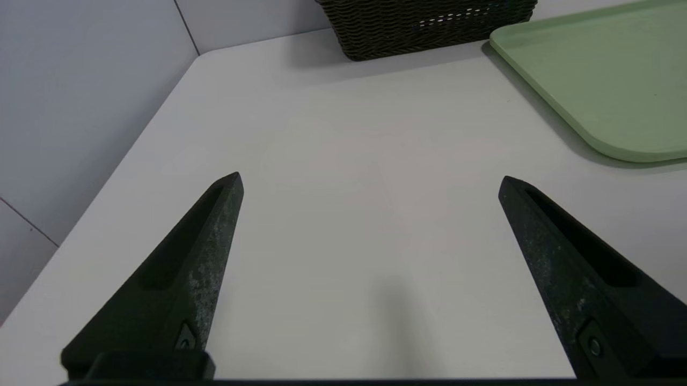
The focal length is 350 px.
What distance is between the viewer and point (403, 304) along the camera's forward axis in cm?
19.2

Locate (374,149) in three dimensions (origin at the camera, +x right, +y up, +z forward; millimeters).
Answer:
(28, 40, 301)

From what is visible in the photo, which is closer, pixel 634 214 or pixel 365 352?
pixel 365 352

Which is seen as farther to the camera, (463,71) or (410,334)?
(463,71)

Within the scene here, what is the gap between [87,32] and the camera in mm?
373

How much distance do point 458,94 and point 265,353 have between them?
29.0cm

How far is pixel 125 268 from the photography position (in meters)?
0.25

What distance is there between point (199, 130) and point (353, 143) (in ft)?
0.62

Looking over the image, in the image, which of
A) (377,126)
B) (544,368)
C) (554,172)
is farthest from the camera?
(377,126)

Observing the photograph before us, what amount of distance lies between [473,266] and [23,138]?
1.229 ft

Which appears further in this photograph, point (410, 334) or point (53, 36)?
point (53, 36)

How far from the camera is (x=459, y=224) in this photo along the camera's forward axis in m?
0.23

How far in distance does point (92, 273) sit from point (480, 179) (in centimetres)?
29.4

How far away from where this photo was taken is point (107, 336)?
0.208 ft

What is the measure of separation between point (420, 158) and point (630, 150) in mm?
141

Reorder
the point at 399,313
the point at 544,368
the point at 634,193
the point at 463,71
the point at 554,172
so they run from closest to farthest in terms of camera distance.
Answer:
the point at 544,368, the point at 399,313, the point at 634,193, the point at 554,172, the point at 463,71

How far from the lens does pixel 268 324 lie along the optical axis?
19.8 centimetres

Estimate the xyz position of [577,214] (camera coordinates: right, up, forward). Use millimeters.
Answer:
(147, -12, 215)

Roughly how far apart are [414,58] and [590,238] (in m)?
0.38

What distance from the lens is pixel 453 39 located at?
430 mm

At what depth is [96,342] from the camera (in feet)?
0.20

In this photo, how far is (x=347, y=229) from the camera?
0.789ft

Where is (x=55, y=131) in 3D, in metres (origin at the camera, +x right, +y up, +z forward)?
(-0.274, 0.061, 0.325)
